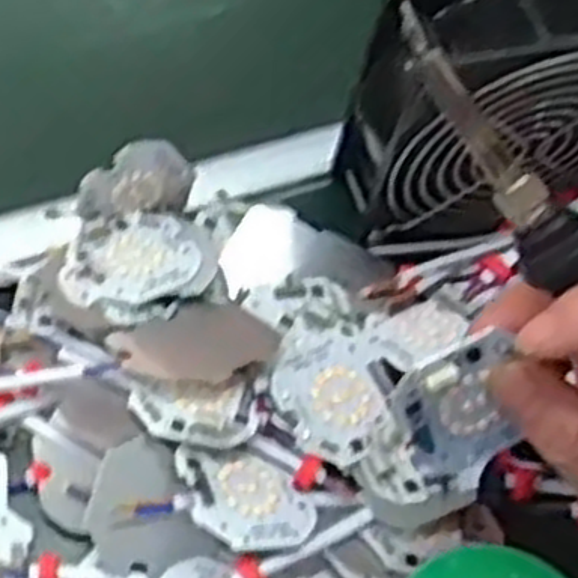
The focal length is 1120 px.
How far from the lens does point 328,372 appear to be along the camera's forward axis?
0.422 meters

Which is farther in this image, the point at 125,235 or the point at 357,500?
the point at 125,235

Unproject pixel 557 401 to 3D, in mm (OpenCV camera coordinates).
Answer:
(76, 32, 326)

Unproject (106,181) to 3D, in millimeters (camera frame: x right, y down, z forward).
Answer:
(-73, -43, 445)

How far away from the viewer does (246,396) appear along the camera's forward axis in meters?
0.404

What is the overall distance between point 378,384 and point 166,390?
0.268 ft

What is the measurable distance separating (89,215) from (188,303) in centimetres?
5.7

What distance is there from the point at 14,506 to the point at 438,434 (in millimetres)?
164

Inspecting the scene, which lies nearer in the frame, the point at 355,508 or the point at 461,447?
the point at 461,447

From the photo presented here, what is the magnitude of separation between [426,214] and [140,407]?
0.148 meters

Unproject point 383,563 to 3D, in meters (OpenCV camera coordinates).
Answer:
(0.033, 0.098, 0.405)

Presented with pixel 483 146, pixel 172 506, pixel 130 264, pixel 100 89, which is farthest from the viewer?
pixel 100 89

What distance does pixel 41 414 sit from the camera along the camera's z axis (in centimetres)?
40.9

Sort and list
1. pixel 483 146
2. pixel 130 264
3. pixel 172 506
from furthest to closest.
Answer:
1. pixel 130 264
2. pixel 172 506
3. pixel 483 146

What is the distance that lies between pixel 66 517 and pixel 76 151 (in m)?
0.400

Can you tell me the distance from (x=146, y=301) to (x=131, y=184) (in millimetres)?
54

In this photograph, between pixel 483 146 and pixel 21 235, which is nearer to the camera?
pixel 483 146

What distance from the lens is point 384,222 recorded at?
0.473 metres

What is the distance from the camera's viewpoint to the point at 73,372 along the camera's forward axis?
406 millimetres

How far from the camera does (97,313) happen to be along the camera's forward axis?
422 millimetres

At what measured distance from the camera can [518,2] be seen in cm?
40.7

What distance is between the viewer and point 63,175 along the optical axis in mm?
758

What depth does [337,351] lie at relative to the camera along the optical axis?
0.428 meters
